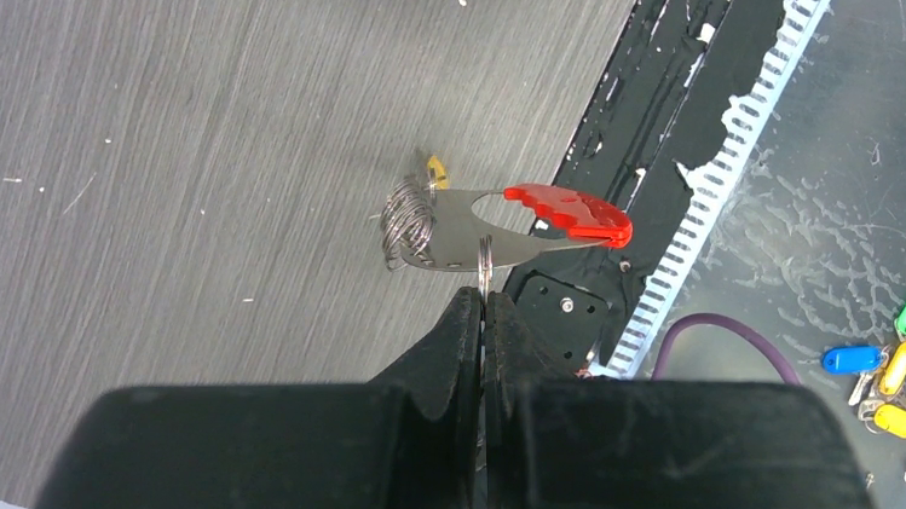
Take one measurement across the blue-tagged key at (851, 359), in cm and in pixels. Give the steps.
True size ≈ 4.8 cm
Endpoints: (821, 361), (882, 358)
Apparent size = √((882 - 821)² + (361 - 358)²) = 61 px
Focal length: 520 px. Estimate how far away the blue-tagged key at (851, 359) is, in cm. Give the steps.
Depth = focal length · true size / apparent size = 520 · 4.8 / 61 = 40.9 cm
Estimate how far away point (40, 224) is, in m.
0.350
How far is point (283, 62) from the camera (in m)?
0.343
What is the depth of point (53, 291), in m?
0.361
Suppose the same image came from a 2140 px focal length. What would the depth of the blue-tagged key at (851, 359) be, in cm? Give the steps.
Depth = focal length · true size / apparent size = 2140 · 4.8 / 61 = 168.4 cm
